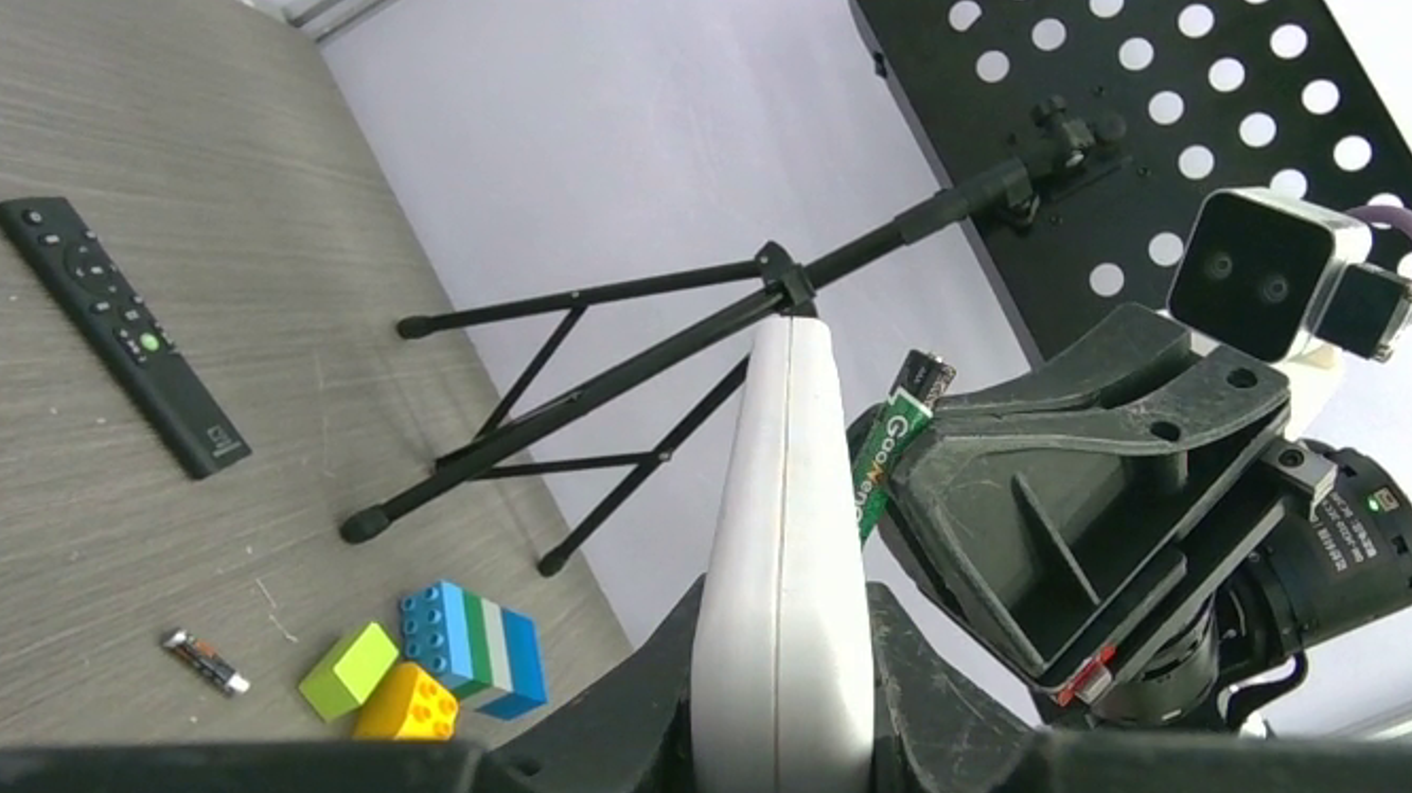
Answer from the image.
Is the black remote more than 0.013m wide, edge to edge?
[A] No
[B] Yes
B
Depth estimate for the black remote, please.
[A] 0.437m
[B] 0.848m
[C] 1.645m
A
